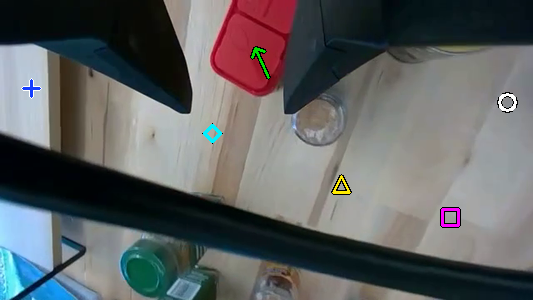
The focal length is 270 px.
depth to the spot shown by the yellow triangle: 10 in
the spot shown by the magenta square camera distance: 9 in
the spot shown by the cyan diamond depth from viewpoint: 11 in
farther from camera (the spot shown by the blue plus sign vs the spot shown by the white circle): the spot shown by the blue plus sign
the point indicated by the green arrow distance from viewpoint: 6 in
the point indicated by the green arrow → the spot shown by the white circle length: 8 in
